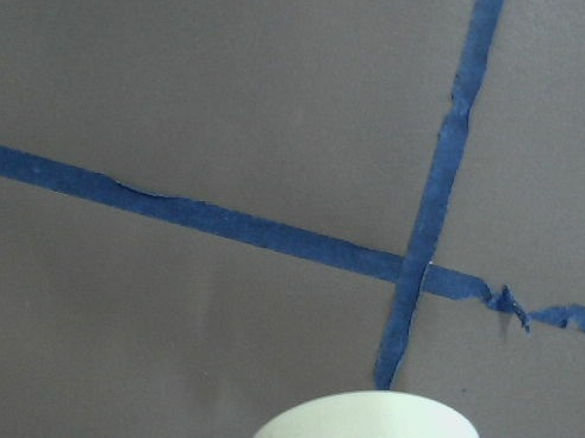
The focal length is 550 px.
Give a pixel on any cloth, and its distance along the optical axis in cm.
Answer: I can't tell, because I don't see any cloth.
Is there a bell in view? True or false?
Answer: false
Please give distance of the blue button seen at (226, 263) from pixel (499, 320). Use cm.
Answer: The camera can't see the blue button from here.
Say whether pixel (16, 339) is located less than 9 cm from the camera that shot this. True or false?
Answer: false
